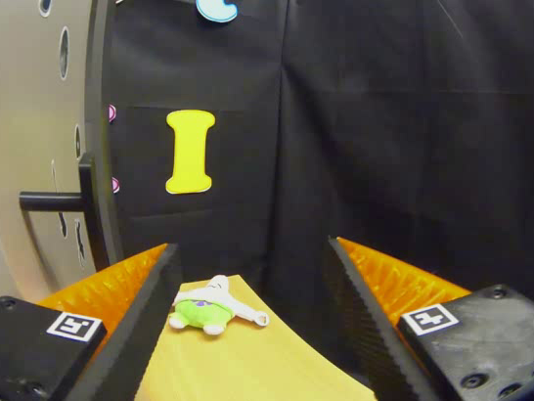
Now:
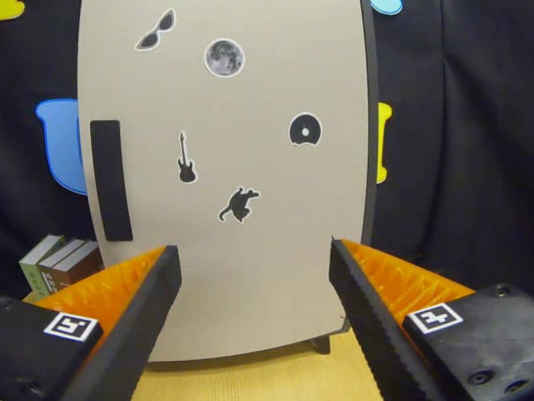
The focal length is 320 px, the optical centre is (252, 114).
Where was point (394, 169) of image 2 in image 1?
[218, 178]
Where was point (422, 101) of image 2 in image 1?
[254, 110]
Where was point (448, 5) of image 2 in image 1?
[294, 13]
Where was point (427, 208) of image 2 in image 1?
[262, 219]
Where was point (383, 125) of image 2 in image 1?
[204, 133]
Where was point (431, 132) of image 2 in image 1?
[261, 142]
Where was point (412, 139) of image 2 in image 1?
[238, 148]
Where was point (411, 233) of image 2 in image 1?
[246, 243]
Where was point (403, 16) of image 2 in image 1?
[238, 23]
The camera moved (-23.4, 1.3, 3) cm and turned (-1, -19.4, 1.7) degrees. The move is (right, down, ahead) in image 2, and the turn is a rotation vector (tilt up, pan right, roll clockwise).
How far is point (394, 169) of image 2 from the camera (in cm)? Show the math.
Same point in image 1: (218, 178)
Lens distortion: too large to triangulate
Depth ≈ 100.1 cm
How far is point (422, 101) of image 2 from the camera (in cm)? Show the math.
Same point in image 1: (254, 110)
Lens distortion: too large to triangulate
Depth ≈ 100.9 cm
